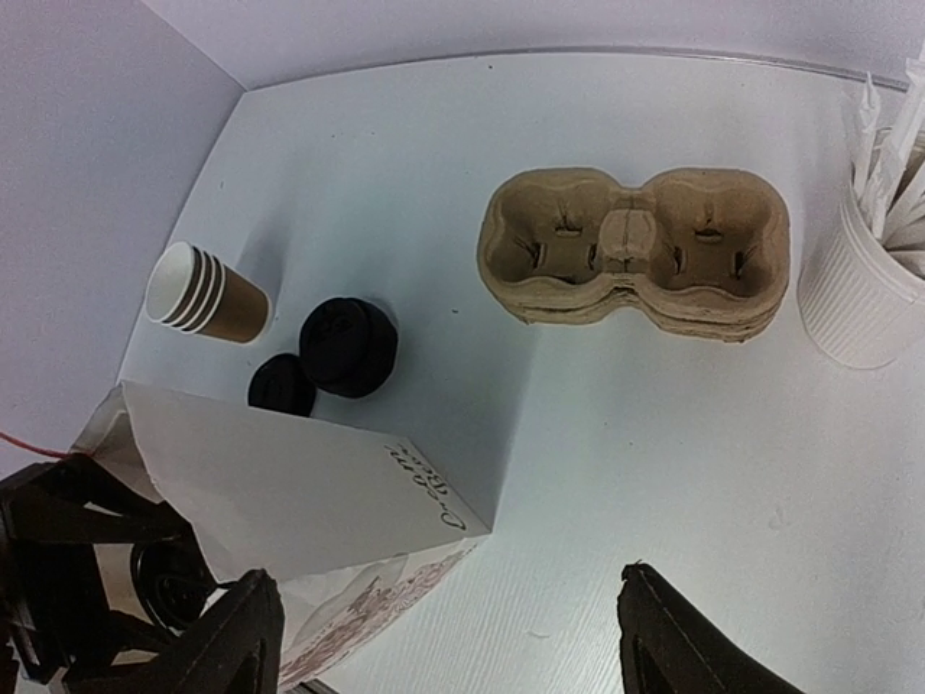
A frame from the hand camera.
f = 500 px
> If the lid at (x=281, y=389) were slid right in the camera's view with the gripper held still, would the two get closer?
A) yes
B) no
A
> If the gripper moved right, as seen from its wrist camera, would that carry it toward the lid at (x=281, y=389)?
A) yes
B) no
B
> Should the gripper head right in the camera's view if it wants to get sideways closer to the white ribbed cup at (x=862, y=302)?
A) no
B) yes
B
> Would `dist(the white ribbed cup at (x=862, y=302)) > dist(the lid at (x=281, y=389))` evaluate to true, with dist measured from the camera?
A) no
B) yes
A
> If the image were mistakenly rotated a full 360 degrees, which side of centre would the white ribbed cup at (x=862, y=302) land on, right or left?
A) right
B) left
A
